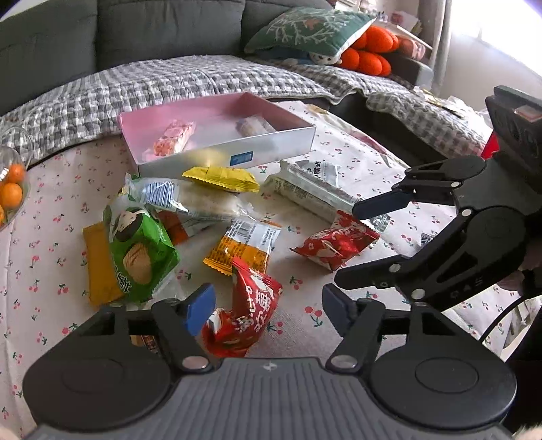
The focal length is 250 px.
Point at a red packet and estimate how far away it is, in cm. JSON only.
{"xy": [330, 248], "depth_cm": 19.8}
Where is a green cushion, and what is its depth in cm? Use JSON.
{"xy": [324, 33], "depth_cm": 62.0}
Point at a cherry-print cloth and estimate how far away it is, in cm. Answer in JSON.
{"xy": [61, 208], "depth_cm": 23.8}
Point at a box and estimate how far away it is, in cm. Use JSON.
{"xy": [221, 149], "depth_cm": 27.3}
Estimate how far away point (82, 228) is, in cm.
21.4
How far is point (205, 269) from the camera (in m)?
0.205
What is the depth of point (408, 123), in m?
0.581
